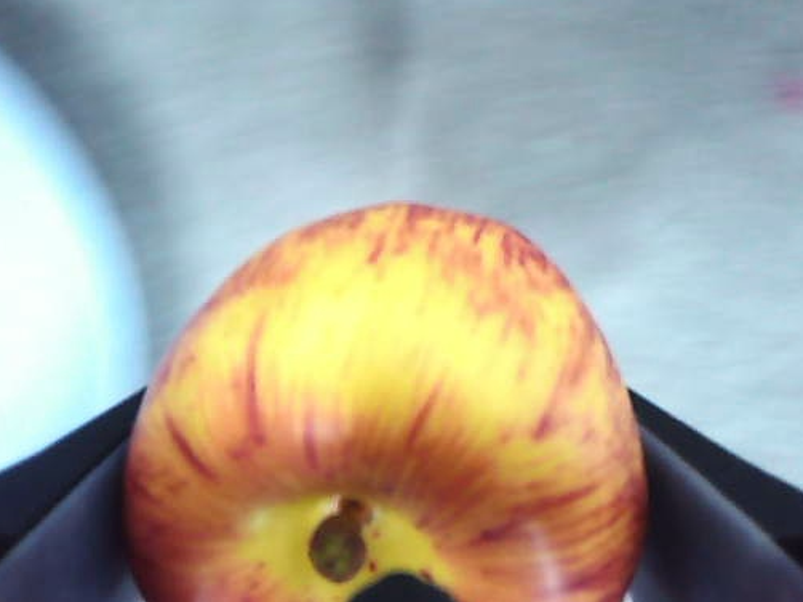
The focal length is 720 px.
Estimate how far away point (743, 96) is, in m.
0.18
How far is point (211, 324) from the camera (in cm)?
9.0
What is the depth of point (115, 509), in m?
0.10
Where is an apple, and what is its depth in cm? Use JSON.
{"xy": [394, 399], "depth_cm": 7.9}
